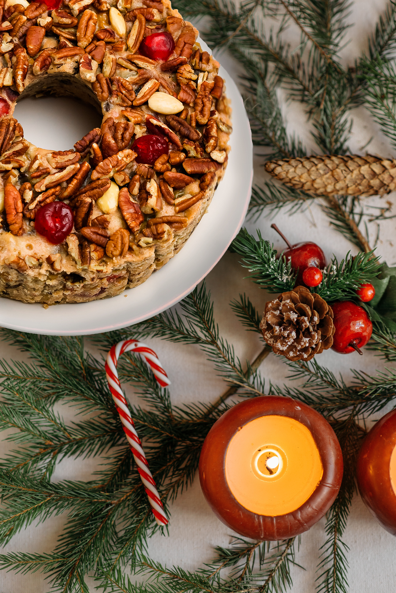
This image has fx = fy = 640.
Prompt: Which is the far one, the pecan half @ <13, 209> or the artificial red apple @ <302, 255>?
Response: the artificial red apple

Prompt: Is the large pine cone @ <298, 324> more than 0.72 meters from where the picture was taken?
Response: no

